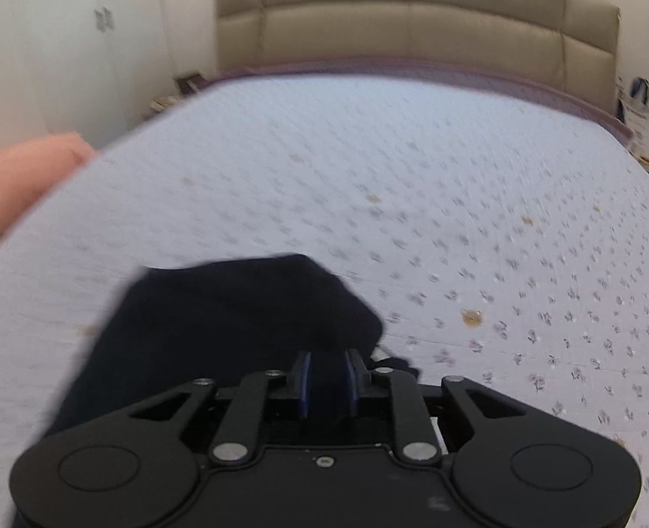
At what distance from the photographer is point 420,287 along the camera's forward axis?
33.4 centimetres

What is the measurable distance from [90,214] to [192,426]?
2.132 feet

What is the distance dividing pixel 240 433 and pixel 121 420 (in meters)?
0.03

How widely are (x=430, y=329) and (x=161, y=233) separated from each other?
0.40m

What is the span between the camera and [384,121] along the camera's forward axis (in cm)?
69.7

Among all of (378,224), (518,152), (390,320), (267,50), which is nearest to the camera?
(390,320)

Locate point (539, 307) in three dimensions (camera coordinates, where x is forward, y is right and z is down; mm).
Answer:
(300, 241, 45)

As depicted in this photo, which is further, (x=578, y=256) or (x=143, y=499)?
(x=578, y=256)

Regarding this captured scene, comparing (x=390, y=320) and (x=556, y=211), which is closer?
(x=390, y=320)

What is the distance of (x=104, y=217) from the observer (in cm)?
50.3

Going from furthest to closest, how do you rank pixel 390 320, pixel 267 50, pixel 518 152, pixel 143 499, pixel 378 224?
1. pixel 267 50
2. pixel 518 152
3. pixel 378 224
4. pixel 390 320
5. pixel 143 499

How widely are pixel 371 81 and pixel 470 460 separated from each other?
1.22 m

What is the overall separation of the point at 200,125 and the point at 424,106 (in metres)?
0.63

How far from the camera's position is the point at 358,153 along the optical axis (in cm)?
57.6

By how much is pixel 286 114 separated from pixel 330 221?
1.658ft

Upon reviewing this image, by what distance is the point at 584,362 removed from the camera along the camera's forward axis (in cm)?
24.4

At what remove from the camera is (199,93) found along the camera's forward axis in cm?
116.4

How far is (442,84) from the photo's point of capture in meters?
1.02

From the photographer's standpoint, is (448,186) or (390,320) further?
(448,186)

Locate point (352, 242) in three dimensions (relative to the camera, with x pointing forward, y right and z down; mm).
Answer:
(393, 34, -26)

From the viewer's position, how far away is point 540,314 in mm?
294

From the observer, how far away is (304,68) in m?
1.16

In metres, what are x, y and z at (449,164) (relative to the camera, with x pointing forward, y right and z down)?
(0.534, 0.226, -0.182)
